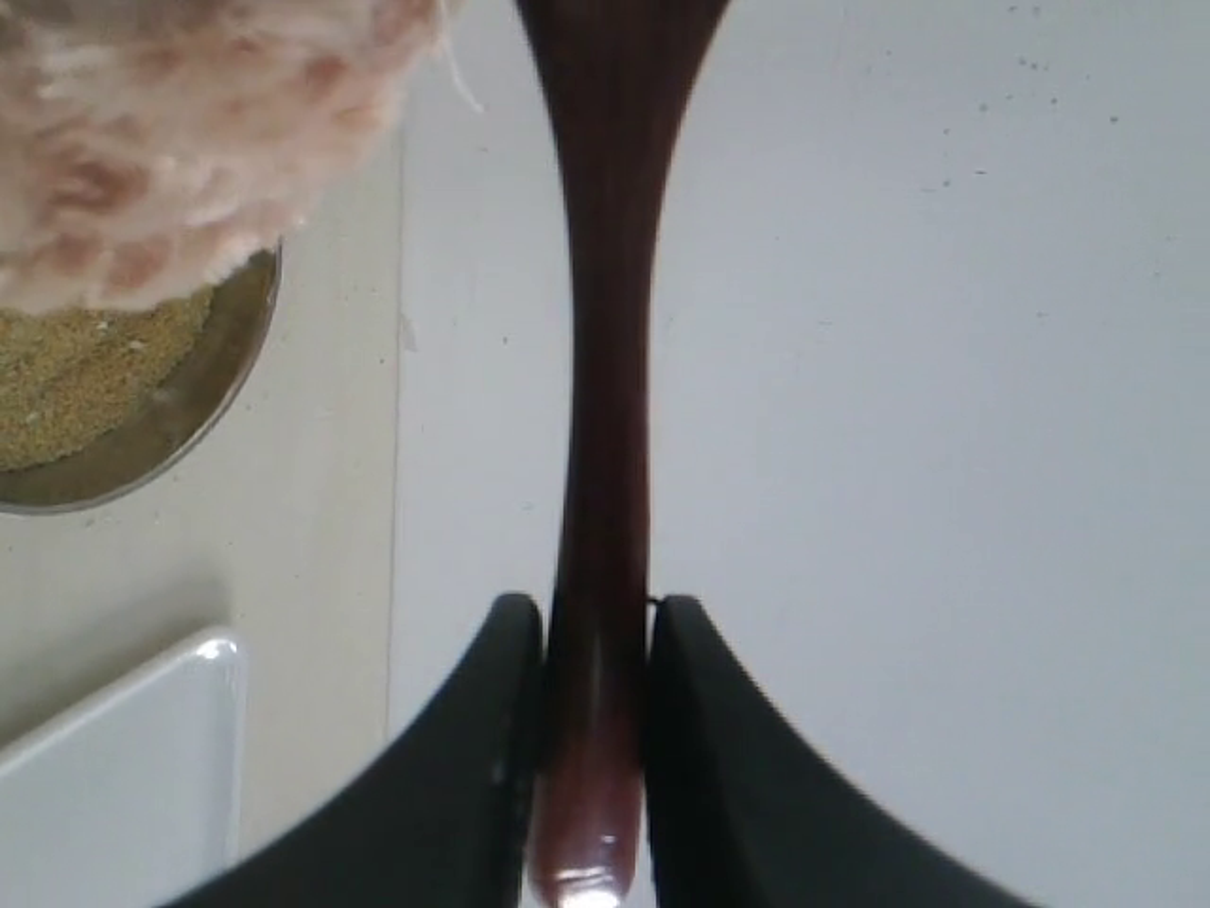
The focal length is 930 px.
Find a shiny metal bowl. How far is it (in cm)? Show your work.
Position in the image: (195, 396)
Edge pixels: (34, 513), (273, 309)
Span in pixels = √((273 - 34)² + (513 - 309)²) = 314 px
Physical span ≈ 10.0 cm
Distance from the camera = focal length × physical span / span in pixels = 930 × 10.0 / 314 = 29.6 cm
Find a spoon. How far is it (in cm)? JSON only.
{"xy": [619, 61], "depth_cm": 9.5}
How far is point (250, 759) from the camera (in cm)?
50.2
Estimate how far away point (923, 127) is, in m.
0.38
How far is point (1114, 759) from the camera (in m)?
0.43
